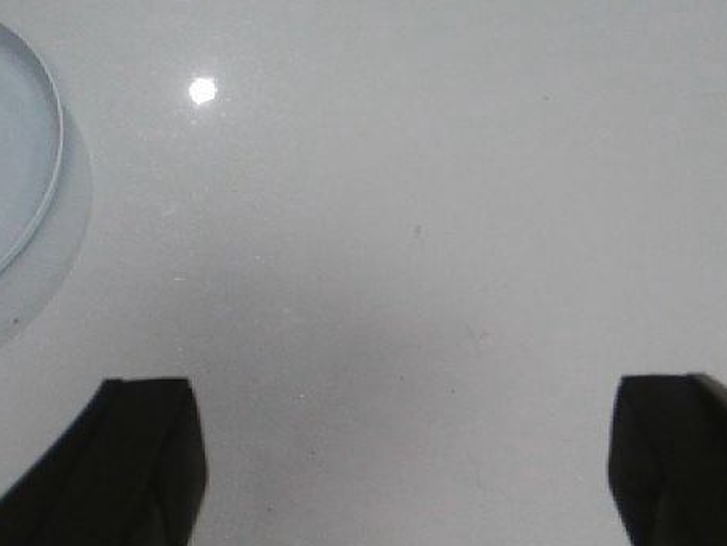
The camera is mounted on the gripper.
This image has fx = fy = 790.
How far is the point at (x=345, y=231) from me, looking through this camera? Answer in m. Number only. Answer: 0.404
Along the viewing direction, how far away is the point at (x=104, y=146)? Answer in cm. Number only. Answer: 42.0
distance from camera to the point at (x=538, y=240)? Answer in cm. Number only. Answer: 40.2
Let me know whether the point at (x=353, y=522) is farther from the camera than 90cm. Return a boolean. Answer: False
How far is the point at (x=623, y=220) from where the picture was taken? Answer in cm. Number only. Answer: 40.5
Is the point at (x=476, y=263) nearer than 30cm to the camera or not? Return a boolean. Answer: False
